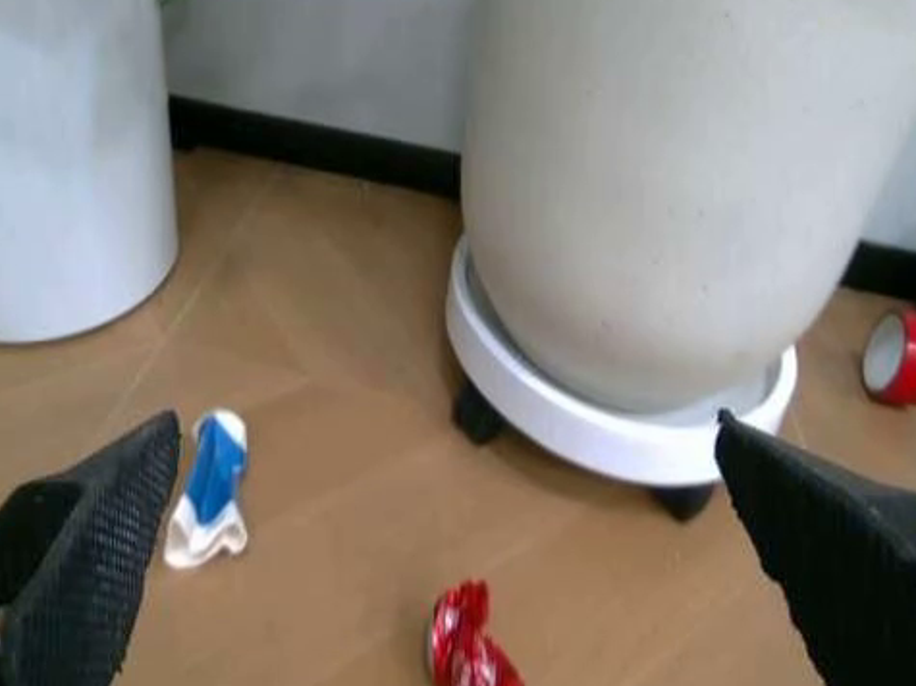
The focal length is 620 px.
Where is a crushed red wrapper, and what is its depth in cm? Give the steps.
Position in the image: (477, 679)
Endpoints: (435, 679), (503, 653)
Size in pixels = √((503 - 435)² + (679 - 653)²) = 73 px
Actual size ≈ 5.8 cm
Distance from the camera = focal length · actual size / size in pixels = 620 · 5.8 / 73 = 49.3 cm
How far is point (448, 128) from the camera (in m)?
1.034
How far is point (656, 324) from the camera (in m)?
0.530
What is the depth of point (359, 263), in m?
0.930
